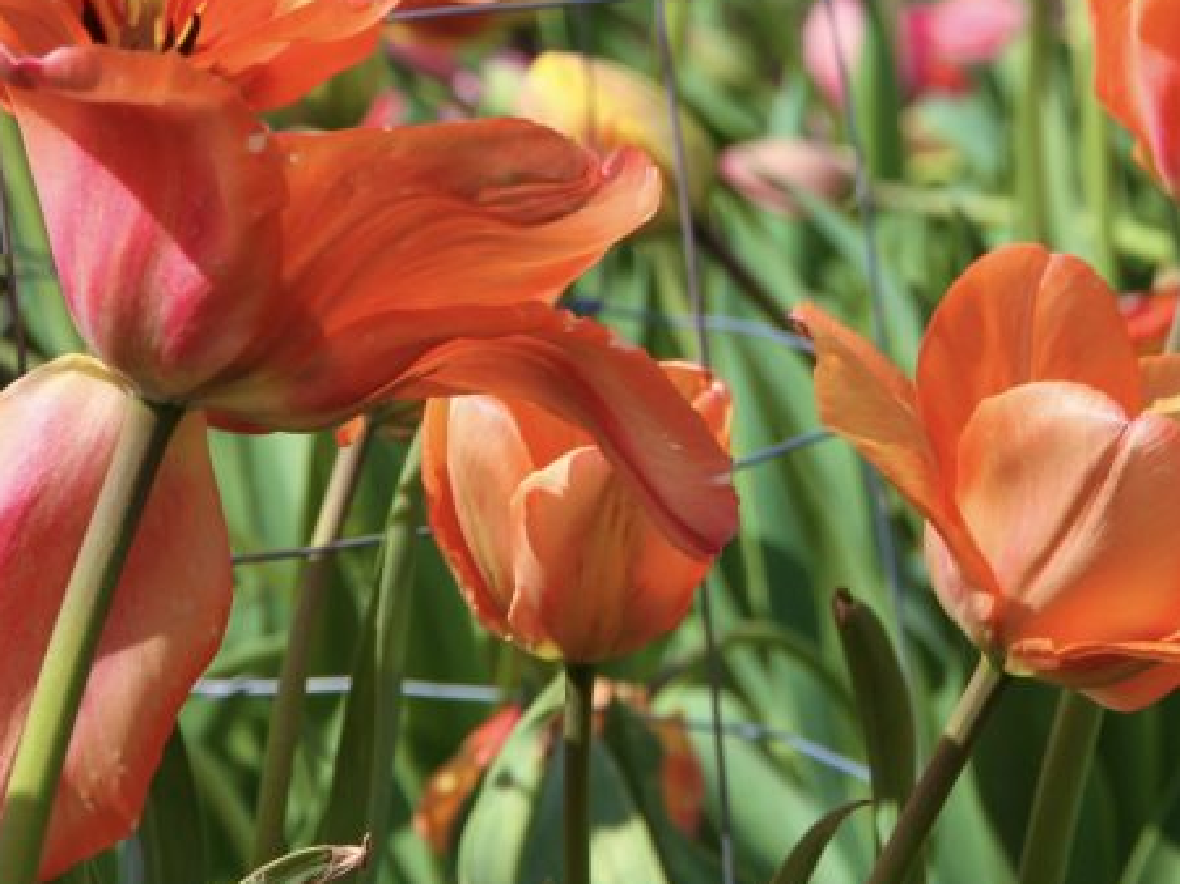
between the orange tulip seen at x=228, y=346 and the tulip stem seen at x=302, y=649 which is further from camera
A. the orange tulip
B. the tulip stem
B. the tulip stem
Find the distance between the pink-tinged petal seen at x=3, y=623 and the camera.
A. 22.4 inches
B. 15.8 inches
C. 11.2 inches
A. 22.4 inches
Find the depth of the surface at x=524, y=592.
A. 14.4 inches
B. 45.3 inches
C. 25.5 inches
C. 25.5 inches
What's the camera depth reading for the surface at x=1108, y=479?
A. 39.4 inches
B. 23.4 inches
B. 23.4 inches
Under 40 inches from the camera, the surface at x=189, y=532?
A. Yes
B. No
A. Yes
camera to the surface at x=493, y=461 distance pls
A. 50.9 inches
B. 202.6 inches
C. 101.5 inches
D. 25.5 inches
D. 25.5 inches
